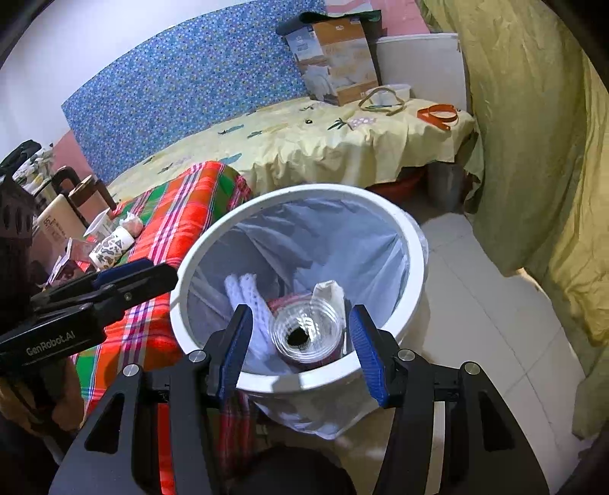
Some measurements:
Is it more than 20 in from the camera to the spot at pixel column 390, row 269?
no
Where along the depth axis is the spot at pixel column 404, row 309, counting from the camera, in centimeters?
about 13.7 cm
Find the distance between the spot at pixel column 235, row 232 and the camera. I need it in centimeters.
about 28.6 cm
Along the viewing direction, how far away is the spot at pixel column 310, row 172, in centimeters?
about 63.0 cm
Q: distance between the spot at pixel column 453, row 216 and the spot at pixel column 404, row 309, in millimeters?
about 981 mm
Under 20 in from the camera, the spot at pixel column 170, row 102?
no
